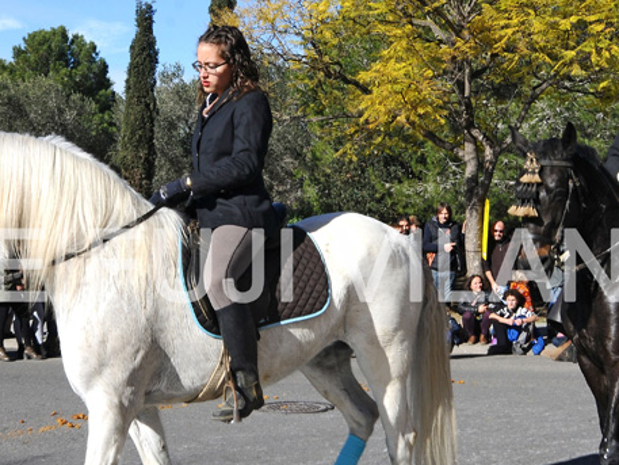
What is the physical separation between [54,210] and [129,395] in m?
0.88

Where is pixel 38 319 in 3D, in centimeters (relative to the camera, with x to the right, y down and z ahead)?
(-444, 142, 1543)

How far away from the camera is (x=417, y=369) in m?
5.32

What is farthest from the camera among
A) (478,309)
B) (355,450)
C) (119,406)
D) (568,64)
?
(568,64)

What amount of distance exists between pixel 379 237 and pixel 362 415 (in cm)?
100

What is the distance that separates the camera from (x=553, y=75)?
2084cm

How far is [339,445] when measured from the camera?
7647 mm

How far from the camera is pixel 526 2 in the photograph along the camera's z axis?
798 inches

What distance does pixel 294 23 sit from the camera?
21786 millimetres

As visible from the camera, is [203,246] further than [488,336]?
No

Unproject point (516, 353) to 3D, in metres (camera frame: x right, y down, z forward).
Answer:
(3.32, 1.95, 15.67)

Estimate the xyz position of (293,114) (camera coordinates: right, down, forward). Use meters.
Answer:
(-0.41, -2.88, 23.63)

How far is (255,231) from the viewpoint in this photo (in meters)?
4.48

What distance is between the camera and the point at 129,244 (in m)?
4.30

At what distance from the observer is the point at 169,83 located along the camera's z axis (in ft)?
163

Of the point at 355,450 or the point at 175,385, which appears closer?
the point at 175,385

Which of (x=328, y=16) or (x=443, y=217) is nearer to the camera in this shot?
(x=443, y=217)

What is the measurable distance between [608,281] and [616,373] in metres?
0.52

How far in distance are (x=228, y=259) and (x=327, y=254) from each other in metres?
0.73

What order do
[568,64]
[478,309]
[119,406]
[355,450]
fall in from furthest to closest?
[568,64]
[478,309]
[355,450]
[119,406]

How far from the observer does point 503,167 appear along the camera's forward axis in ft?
98.3

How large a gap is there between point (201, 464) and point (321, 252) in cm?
266

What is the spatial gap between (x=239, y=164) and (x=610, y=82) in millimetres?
17780
